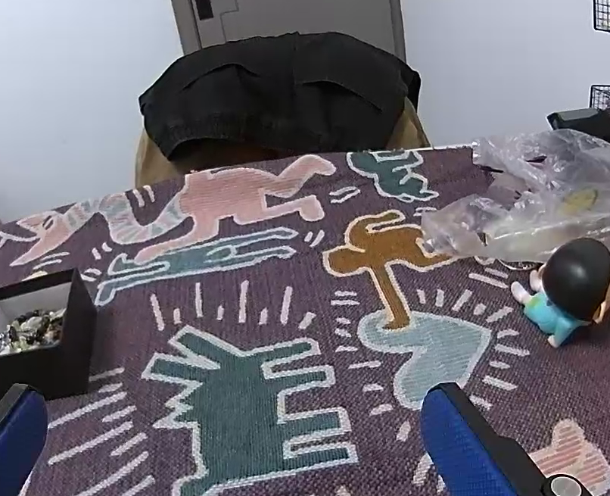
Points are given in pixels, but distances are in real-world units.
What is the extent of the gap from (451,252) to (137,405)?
33.3 cm

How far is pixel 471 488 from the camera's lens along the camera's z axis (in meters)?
0.087

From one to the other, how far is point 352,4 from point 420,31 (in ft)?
0.957

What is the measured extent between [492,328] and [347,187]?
0.287 meters

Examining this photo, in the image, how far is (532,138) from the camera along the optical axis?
492mm

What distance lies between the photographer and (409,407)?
1.047 ft

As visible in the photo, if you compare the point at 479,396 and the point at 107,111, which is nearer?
the point at 479,396

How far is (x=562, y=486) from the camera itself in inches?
2.75

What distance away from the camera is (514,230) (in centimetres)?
39.0

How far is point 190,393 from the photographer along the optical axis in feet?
1.140

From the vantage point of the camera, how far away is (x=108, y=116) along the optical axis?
1.692 meters

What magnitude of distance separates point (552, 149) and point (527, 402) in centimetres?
30.3

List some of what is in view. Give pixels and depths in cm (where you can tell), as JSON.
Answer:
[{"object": "crumpled clear plastic bag", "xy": [566, 199]}, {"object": "small dark-haired figurine", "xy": [570, 290], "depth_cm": 31.3}]

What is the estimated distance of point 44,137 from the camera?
1.658m

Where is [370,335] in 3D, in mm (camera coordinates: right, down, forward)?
(56, 73, 386)

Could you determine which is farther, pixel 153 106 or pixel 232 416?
pixel 153 106

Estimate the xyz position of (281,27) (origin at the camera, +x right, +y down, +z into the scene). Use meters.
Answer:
(-0.066, -0.847, 1.658)

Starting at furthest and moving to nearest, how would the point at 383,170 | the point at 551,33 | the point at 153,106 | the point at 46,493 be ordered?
1. the point at 551,33
2. the point at 153,106
3. the point at 383,170
4. the point at 46,493
